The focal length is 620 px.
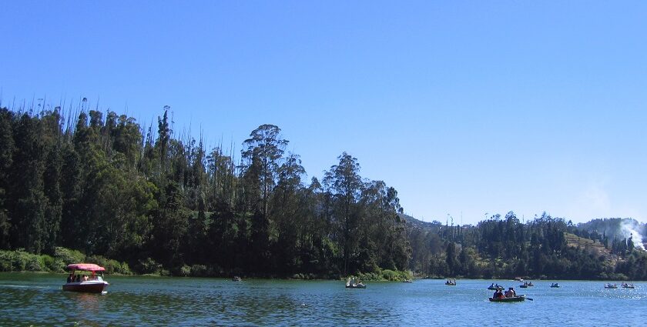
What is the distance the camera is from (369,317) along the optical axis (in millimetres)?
42938

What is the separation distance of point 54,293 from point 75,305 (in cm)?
966

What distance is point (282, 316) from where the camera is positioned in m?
40.4

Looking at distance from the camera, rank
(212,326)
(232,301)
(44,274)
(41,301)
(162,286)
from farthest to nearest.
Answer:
(44,274)
(162,286)
(232,301)
(41,301)
(212,326)

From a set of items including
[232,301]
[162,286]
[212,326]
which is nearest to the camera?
[212,326]

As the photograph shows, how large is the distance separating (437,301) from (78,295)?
34465 mm

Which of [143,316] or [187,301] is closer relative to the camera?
[143,316]

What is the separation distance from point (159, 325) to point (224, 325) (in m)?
3.46

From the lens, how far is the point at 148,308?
40.4 metres

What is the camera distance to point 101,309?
39.2 metres

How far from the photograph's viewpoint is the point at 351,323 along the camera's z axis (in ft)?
125

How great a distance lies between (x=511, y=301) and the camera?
66.4 metres

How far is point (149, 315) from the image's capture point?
1437 inches

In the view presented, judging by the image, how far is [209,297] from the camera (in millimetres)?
53688

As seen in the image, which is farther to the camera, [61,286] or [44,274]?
[44,274]

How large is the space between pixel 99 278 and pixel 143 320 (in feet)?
69.7

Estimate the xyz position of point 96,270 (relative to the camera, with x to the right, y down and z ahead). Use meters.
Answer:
(-19.89, 9.39, 54.66)

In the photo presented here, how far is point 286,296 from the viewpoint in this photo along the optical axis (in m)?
59.3

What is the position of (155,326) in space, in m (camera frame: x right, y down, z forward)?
(-8.53, 8.32, 31.75)

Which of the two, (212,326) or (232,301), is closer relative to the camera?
(212,326)

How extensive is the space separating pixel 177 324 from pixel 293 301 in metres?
20.7

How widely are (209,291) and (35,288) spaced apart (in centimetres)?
1570

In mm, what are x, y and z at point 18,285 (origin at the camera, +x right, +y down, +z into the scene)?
(-27293, 10876, 55719)
